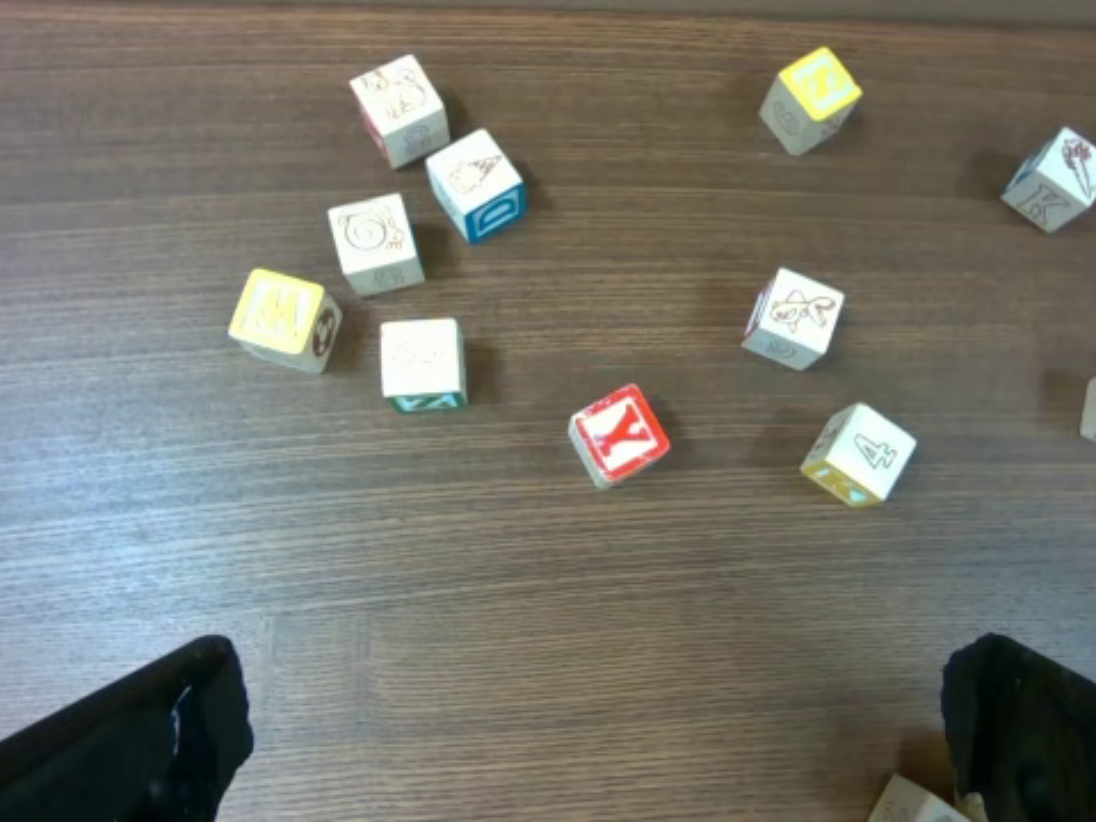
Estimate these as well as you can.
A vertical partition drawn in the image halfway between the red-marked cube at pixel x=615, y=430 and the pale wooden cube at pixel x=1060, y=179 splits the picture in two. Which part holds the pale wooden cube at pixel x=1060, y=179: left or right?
right
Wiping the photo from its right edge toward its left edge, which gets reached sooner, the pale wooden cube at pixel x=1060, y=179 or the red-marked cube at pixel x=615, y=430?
the pale wooden cube
